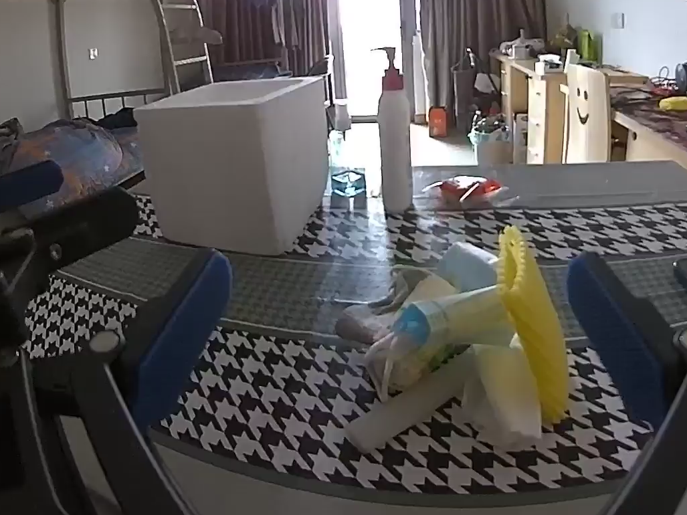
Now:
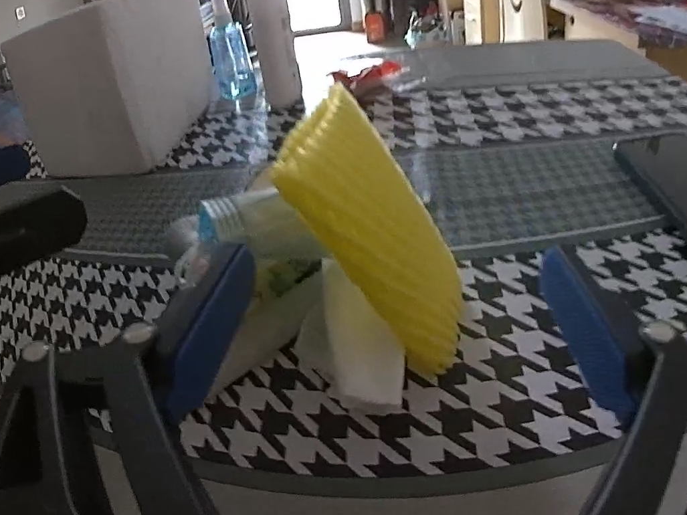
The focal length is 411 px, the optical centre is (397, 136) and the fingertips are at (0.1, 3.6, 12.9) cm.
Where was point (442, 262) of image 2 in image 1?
[561, 348]
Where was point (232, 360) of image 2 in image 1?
[403, 415]
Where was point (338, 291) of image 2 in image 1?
[491, 366]
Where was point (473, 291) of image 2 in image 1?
[574, 370]
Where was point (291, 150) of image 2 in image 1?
[511, 278]
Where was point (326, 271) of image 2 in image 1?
[478, 353]
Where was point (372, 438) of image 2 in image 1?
[511, 466]
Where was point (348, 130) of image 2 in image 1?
[529, 262]
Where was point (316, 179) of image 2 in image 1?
[525, 295]
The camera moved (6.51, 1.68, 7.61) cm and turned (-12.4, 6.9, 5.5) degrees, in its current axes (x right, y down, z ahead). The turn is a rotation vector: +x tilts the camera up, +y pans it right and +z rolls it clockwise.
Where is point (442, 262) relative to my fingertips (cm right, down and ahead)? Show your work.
Match in image 1: (561, 348)
Lens distortion: too large to triangulate
Depth ≈ 17.3 cm
Right of the camera ≈ 2.0 cm
Down from the camera ≈ 5.5 cm
Offset = (right, down, depth) − fingertips = (2.0, 5.5, 17.3) − (0.1, 3.6, 12.9) = (1.9, 1.9, 4.4) cm
Between the fingers? no
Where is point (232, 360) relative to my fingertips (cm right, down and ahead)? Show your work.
Match in image 1: (403, 415)
Lens distortion: too large to triangulate
Depth ≈ 15.3 cm
Right of the camera ≈ -7.4 cm
Down from the camera ≈ 10.0 cm
Offset = (right, down, depth) − fingertips = (-7.4, 10.0, 15.3) − (0.1, 3.6, 12.9) = (-7.5, 6.4, 2.4) cm
Between the fingers? no
